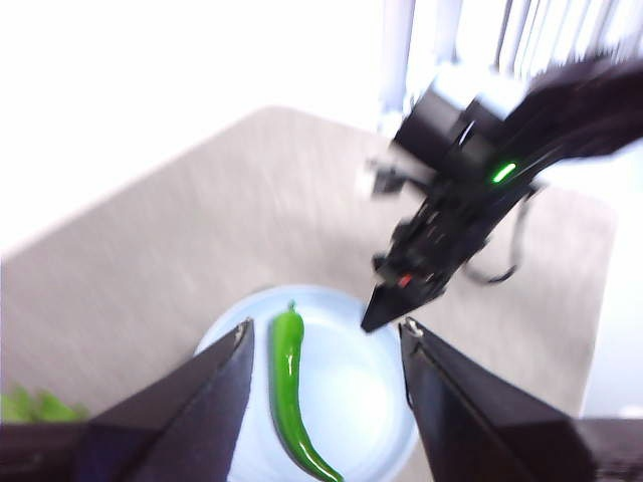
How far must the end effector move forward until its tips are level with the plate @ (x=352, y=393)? About 30.5 cm along the axis.
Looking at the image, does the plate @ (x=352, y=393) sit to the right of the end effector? Yes.
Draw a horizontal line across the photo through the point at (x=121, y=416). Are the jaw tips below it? No.
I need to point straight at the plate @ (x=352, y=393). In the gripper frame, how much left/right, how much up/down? The gripper should go 2.6 cm right and 26.6 cm down.
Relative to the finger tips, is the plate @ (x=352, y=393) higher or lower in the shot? In the shot, the plate @ (x=352, y=393) appears lower than the finger tips.
